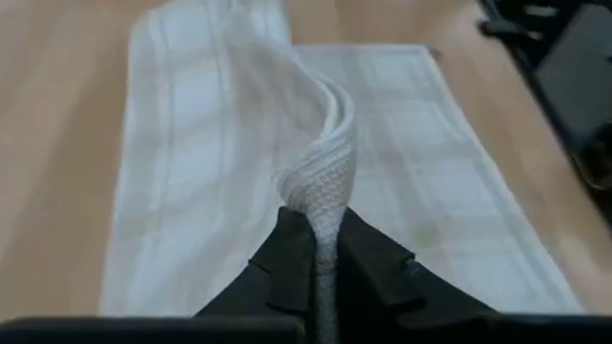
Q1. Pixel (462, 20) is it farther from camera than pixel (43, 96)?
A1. Yes

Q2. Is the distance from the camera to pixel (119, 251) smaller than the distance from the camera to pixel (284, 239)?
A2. No

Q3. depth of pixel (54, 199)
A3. 28.5 cm

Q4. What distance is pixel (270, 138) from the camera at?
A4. 33.7 cm

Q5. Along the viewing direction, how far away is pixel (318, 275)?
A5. 9.4 cm

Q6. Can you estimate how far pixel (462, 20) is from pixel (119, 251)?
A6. 48.1 cm

